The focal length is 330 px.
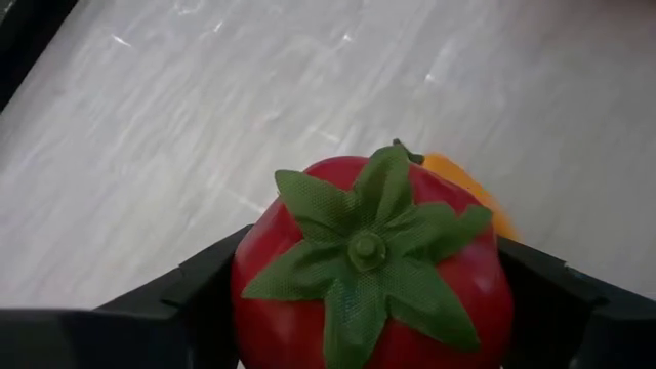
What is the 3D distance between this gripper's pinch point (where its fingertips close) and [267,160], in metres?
0.049

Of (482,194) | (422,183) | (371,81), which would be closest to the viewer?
(422,183)

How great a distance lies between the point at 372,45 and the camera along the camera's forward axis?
0.429ft

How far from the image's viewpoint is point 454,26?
0.425 feet

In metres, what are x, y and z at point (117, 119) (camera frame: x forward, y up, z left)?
(0.135, 0.028, 0.087)

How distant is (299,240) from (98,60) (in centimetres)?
13.7

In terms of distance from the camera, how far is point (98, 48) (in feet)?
0.459

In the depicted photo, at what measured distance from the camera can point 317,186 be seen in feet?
0.194

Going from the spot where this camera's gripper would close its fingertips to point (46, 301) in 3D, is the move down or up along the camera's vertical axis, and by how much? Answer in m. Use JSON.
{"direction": "down", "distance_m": 0.025}

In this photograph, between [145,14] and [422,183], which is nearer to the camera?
[422,183]

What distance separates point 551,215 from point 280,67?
0.115m

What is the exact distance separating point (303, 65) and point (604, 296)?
116 millimetres

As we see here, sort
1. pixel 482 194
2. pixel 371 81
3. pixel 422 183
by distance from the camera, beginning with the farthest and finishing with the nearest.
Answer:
1. pixel 371 81
2. pixel 482 194
3. pixel 422 183

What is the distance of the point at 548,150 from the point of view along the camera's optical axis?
0.120 metres

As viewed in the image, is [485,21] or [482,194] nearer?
[482,194]

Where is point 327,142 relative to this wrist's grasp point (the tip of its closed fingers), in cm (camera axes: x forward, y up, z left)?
(1.7, 3.6, 1.1)

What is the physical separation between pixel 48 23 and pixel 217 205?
0.111 m

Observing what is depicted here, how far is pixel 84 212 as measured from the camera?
13.0 centimetres

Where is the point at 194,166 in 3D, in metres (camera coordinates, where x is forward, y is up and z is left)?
(0.129, 0.008, 0.053)

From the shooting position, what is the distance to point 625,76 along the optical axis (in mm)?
122

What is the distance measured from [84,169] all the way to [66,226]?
23 mm

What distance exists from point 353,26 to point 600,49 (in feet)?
0.308

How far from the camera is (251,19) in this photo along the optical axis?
13.6 cm

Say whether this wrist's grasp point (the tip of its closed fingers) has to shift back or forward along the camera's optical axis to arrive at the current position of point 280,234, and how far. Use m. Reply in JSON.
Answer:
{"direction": "back", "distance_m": 0.046}

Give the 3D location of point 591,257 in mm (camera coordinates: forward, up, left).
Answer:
(113, -24, -90)

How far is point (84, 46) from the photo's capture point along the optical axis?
141 millimetres
